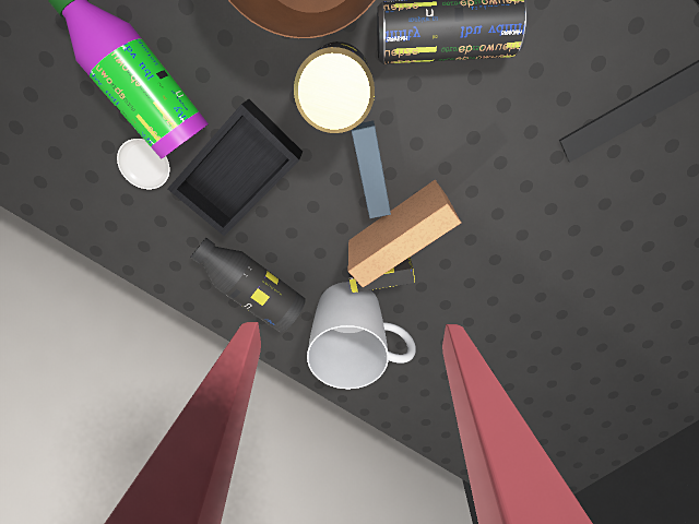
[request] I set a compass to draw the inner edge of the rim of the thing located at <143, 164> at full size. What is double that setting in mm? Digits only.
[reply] 55
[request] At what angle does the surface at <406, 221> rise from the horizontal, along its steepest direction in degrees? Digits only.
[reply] 90
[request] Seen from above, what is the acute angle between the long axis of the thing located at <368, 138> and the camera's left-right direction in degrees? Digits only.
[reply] 78
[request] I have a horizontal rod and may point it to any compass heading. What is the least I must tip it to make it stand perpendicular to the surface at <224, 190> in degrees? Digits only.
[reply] 90
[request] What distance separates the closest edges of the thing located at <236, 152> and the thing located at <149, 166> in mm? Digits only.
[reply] 9
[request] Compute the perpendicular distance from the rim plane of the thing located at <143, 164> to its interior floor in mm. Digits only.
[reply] 7
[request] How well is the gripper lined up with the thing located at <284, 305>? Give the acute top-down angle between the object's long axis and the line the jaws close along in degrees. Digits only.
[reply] 42
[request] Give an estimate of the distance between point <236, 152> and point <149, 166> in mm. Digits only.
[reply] 106
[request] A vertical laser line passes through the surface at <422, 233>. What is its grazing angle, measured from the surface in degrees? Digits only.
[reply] 90
